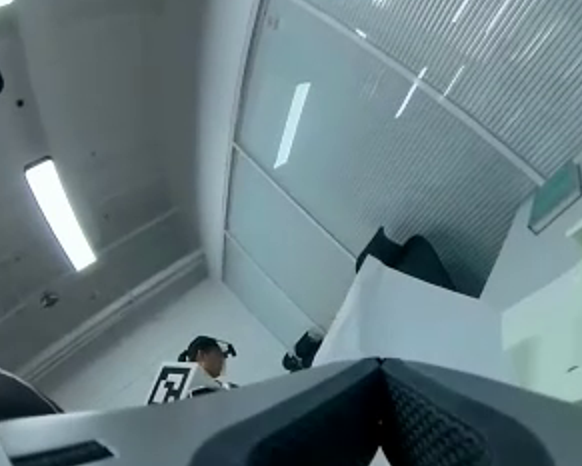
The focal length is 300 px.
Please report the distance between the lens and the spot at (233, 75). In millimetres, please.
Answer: Roughly 1805 millimetres from the viewpoint.
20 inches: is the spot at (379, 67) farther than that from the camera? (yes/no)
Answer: yes
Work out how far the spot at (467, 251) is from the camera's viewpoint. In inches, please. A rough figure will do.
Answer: Around 47 inches.
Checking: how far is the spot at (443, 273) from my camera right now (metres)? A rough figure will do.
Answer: I'd estimate 1.13 metres.
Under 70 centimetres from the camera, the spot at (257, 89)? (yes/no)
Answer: no
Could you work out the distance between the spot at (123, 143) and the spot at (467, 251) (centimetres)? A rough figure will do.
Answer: Roughly 302 centimetres.
